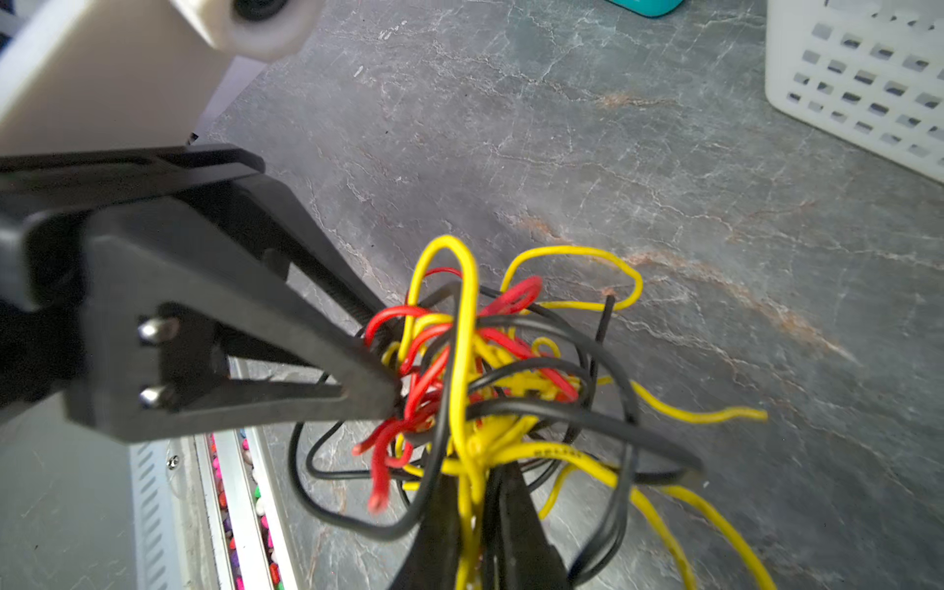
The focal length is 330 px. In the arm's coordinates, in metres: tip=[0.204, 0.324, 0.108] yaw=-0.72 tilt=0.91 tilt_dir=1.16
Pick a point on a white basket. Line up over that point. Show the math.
White basket: at (853, 54)
Where the gripper would land: (539, 450)
Offset right in the picture ≈ 0.146 m
Offset up in the picture ≈ 0.135 m
Picture right, in the arm's axes = (cos(yaw), sin(yaw)) = (cos(-0.72), sin(-0.72)) = (0.752, -0.659)
Picture up, in the arm's axes = (-sin(yaw), cos(yaw)) = (0.659, 0.752)
Move = offset right · picture right + offset up · picture up = 0.146 · (0.752, -0.659) + 0.135 · (0.659, 0.752) = (0.199, 0.005) m
Goal = tip + move = (0.204, 0.324) + (0.199, 0.005) = (0.403, 0.329) m
Length of the move = √(0.199² + 0.005²) = 0.199 m
Lined up already (within 0.02 m)? 0.199 ≥ 0.02, so no
